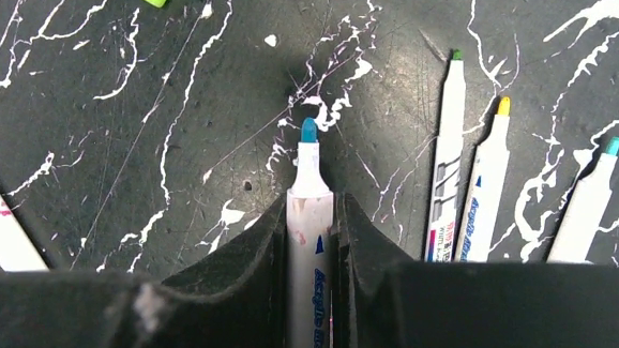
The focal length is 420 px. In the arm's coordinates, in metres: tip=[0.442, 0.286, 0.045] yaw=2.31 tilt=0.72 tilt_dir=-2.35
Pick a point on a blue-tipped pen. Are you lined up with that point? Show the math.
Blue-tipped pen: pixel (308, 132)
Spot straight below the gripper: (314, 200)
Error right in the picture ≈ 0.000 m
Error up in the picture ≈ 0.025 m
Picture right, in the arm's axes = (cos(yaw), sin(yaw)) = (cos(2.31), sin(2.31)) = (-0.674, 0.739)
Picture up, in the arm's axes = (-sin(yaw), cos(yaw)) = (-0.739, -0.674)
Move = error right × picture right + error up × picture up = 0.000 × (-0.674, 0.739) + 0.025 × (-0.739, -0.674) = (-0.018, -0.017) m
New position = tip + move = (0.442, 0.286) + (-0.018, -0.017) = (0.424, 0.269) m
Length of the move = √((-0.018)² + (-0.017)²) = 0.025 m
Lined up (within 0.02 m)? 0.025 ≥ 0.02, so no
